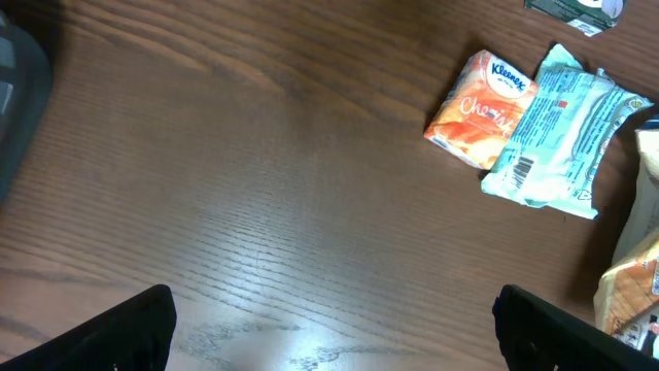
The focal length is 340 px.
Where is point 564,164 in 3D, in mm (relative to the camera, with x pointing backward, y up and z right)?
(-243, 16, 171)

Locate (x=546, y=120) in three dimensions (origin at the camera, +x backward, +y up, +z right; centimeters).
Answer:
(-24.7, 4.9, 16.0)

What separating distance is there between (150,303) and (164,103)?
206 millimetres

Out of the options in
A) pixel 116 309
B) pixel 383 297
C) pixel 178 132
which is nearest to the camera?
pixel 116 309

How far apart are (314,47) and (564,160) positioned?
0.671ft

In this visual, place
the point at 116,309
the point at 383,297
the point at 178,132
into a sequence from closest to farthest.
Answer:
the point at 116,309, the point at 178,132, the point at 383,297

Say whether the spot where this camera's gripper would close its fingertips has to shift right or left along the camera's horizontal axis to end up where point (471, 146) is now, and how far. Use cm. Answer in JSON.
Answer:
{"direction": "right", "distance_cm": 10.4}

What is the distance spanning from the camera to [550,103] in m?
0.25

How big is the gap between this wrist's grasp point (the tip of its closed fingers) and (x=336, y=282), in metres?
0.19

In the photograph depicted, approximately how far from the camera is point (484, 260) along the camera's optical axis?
0.939 ft

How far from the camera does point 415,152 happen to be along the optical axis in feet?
0.89

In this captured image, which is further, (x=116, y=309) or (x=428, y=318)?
(x=428, y=318)

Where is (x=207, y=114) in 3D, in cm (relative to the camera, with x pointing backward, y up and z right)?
(-25.6, 5.5, -9.5)

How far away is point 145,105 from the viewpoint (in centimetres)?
25.2

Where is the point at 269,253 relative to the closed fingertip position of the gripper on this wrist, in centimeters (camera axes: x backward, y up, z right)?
(-17.5, -2.0, -4.9)

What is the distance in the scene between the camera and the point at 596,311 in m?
0.28

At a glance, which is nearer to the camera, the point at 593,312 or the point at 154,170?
the point at 154,170

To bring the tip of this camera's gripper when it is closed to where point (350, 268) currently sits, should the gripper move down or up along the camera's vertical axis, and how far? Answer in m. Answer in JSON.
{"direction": "down", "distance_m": 0.034}

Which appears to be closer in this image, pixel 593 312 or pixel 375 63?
pixel 375 63

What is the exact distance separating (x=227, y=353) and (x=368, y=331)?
0.391 ft

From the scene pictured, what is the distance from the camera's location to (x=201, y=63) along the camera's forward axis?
252 millimetres

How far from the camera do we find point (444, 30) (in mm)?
265

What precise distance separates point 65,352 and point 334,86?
233 millimetres

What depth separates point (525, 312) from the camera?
0.255 ft

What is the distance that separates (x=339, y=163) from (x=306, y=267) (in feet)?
0.29

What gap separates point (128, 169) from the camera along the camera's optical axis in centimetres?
25.5

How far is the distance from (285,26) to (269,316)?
23.2cm
